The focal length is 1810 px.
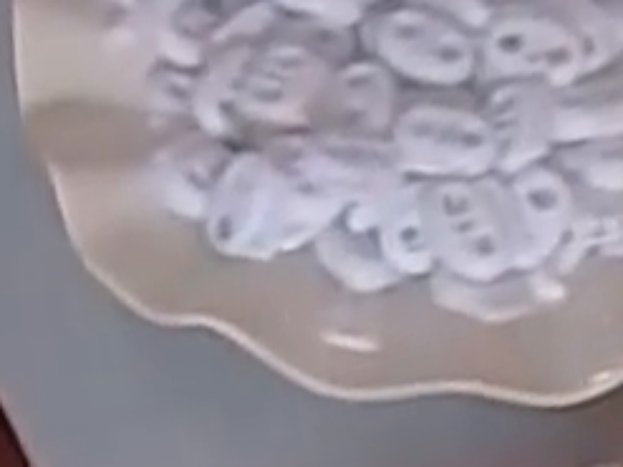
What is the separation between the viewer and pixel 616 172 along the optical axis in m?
0.38

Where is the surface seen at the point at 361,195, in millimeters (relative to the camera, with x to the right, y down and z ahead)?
(10, -8, 371)

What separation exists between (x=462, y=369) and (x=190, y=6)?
0.11 m

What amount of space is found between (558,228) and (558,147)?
1.7 centimetres

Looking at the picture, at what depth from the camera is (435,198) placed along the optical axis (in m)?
0.37

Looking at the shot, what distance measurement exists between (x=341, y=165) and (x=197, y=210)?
31mm

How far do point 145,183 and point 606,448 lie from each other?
109 mm

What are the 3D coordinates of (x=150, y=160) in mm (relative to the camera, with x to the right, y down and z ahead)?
(-34, -15, 381)

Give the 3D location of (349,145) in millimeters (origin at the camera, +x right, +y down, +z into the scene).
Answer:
(8, -18, 373)

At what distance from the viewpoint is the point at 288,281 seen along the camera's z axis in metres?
0.37

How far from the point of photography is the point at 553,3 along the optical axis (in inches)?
15.42

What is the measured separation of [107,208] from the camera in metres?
0.37

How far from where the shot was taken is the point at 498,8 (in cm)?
38.9

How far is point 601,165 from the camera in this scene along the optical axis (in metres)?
0.38

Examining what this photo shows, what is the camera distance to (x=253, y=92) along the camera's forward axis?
388 mm

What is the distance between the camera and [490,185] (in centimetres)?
36.8

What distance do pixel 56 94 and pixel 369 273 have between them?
0.261 feet
